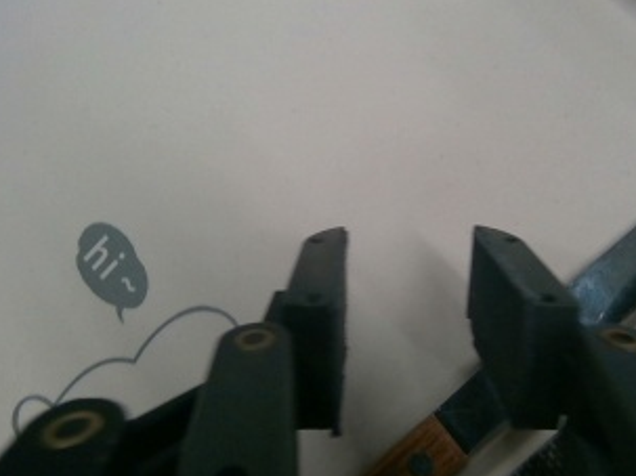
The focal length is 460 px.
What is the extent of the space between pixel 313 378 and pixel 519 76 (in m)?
0.114

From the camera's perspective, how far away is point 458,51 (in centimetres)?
14.2

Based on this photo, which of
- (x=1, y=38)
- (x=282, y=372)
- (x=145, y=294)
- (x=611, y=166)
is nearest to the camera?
(x=282, y=372)

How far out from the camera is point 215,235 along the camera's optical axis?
146 mm

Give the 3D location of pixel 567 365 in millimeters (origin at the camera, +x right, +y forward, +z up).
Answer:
(40, 69, -21)

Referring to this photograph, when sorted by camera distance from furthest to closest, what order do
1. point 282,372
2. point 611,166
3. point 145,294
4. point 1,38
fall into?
point 1,38 > point 145,294 > point 611,166 > point 282,372

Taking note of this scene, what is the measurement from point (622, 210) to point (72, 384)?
17.0 centimetres

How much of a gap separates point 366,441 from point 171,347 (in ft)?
0.208

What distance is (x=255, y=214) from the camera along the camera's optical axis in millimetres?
145

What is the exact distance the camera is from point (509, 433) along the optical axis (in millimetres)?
109

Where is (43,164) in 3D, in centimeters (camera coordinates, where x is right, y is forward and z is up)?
(-9.3, 16.6, 2.5)

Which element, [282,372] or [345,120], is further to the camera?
[345,120]

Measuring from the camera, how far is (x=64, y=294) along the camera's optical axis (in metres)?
0.153

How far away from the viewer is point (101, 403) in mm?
63

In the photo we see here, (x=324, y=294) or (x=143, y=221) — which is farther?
(x=143, y=221)

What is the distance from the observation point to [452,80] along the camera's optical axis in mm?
140

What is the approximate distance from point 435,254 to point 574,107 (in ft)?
0.202

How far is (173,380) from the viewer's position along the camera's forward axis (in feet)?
0.454

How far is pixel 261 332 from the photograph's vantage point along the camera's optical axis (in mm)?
73

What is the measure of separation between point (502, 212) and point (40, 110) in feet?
0.530

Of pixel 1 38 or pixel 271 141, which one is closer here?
pixel 271 141

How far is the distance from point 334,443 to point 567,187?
0.098 metres

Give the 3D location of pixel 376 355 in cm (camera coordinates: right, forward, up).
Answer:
(1.7, 12.7, -3.3)
